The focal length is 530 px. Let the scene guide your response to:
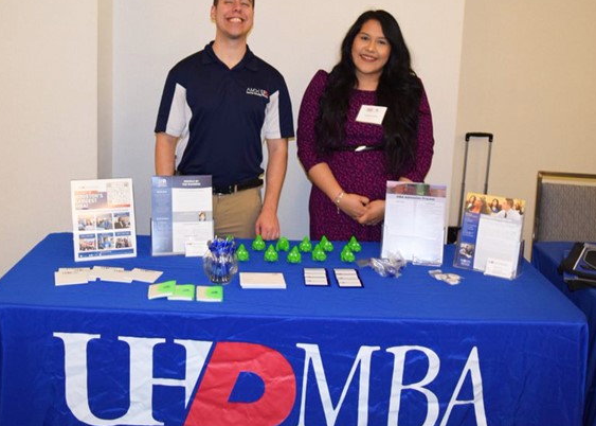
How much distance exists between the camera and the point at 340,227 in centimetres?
240

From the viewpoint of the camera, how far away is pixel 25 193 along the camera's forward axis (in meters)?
2.59

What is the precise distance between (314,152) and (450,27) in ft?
3.88

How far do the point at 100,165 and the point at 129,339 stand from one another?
149 cm

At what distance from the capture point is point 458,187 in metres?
3.72

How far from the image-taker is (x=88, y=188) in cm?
174

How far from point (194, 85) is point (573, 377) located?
1.73 m

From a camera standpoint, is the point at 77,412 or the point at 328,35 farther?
the point at 328,35

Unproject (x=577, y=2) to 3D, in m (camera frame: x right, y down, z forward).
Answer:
(1.89, -1.42, 3.52)

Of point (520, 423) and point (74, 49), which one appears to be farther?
point (74, 49)

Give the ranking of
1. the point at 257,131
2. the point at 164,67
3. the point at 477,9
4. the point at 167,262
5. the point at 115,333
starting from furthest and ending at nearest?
the point at 477,9 > the point at 164,67 > the point at 257,131 > the point at 167,262 > the point at 115,333

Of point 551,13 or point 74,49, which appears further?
point 551,13

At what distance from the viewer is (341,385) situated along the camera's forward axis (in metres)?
1.46

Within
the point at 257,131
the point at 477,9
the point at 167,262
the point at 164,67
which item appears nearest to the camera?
the point at 167,262

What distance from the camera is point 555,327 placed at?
145 centimetres

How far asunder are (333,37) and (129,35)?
1100 millimetres

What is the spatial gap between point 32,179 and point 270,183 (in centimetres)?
120

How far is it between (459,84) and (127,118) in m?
2.19

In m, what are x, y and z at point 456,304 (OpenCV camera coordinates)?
(0.46, 0.27, 1.53)

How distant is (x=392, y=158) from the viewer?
2.28m

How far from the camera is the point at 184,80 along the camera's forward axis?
2219 millimetres

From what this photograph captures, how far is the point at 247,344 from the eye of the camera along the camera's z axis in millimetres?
1444

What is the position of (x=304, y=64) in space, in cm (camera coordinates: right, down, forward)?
(4, -83, 292)
